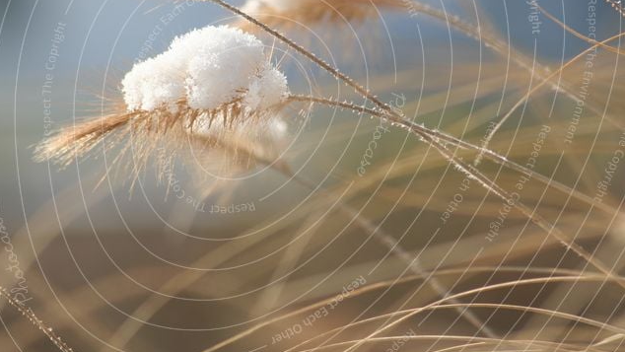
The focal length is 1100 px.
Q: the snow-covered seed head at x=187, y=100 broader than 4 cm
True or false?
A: False.
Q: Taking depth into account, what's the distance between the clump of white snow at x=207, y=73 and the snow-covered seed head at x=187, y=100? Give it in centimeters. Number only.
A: 0.6
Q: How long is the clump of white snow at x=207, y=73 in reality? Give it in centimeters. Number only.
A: 3.0
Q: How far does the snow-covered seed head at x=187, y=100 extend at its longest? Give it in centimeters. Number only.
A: 4.9
